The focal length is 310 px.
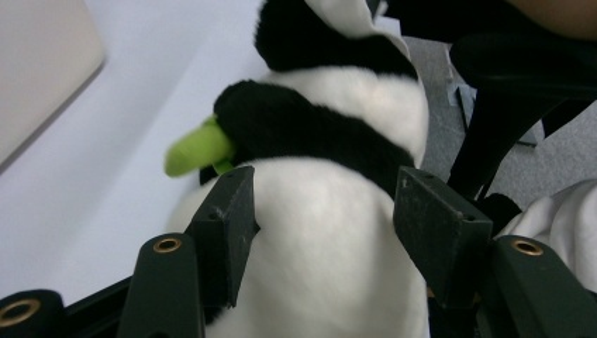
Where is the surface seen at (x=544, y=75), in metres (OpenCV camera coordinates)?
(0.269, -0.103, 0.332)

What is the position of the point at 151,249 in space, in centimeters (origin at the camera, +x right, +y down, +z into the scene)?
(-3.1, 1.7, 6.5)

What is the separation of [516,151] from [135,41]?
138.1 cm

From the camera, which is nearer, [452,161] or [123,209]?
[123,209]

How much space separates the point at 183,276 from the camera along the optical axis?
5.8 cm

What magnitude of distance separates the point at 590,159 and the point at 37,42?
1.71 metres

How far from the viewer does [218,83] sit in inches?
12.69

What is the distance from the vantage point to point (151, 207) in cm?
23.7

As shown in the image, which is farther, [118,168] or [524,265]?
[118,168]

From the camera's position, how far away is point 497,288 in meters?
0.06

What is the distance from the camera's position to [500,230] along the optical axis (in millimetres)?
357

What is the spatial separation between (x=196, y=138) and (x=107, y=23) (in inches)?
12.54

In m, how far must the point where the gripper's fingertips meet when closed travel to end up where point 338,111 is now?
0.05

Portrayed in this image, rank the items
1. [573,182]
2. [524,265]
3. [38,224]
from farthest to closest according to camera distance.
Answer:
[573,182] > [38,224] > [524,265]

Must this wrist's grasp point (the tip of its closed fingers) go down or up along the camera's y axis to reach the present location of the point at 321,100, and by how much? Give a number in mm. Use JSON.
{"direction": "up", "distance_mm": 40}

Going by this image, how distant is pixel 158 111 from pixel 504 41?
398 millimetres

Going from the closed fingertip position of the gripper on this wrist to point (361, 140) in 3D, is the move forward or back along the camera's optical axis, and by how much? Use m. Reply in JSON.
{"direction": "forward", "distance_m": 0.032}

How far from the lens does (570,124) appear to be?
1346mm

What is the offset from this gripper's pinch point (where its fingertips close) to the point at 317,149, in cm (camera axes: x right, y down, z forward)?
(-0.1, -1.7, 3.3)

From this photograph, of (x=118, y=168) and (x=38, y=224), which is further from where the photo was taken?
(x=118, y=168)

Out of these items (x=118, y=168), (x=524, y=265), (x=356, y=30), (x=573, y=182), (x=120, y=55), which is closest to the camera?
(x=524, y=265)

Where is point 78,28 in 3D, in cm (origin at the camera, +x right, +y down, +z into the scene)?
(-19.9, -12.7, 27.4)

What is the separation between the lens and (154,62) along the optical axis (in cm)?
33.2

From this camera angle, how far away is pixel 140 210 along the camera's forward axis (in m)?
0.23

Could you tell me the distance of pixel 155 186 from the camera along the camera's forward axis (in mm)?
248

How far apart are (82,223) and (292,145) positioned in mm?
183

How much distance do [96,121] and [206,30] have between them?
175 millimetres
